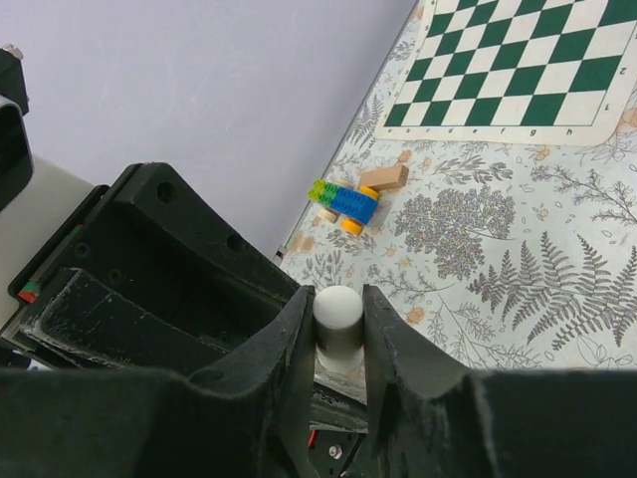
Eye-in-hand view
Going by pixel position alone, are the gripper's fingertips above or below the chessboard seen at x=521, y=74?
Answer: below
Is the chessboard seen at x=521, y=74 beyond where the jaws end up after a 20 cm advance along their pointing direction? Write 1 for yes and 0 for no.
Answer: 1
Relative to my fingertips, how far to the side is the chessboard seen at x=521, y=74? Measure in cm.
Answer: 19.9 right
